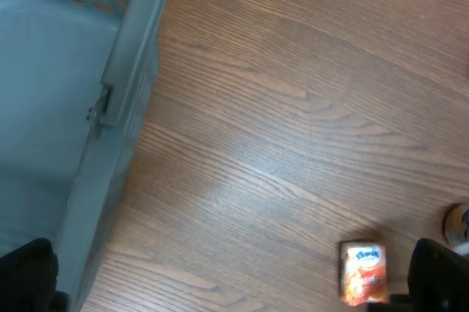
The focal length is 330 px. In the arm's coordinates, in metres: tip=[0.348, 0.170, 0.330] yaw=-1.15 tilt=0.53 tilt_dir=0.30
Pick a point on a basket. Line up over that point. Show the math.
Basket: at (27, 35)
Going straight down, the gripper lands at: (197, 185)
Error right in the picture ≈ -0.218 m
Error up in the picture ≈ 0.187 m
Picture right, in the arm's axes = (cos(yaw), sin(yaw)) = (cos(-1.15), sin(-1.15)) = (0.408, -0.913)
Picture up, in the arm's axes = (-sin(yaw), cos(yaw)) = (0.913, 0.408)
Move = error right * picture right + error up * picture up = -0.218 * (0.408, -0.913) + 0.187 * (0.913, 0.408) = (0.082, 0.275) m
Target = tip + move = (0.348, 0.170) + (0.082, 0.275) = (0.430, 0.445) m
Length of the move = sqrt(0.082^2 + 0.275^2) = 0.287 m
Already lined up (within 0.02 m)? 0.287 >= 0.02, so no
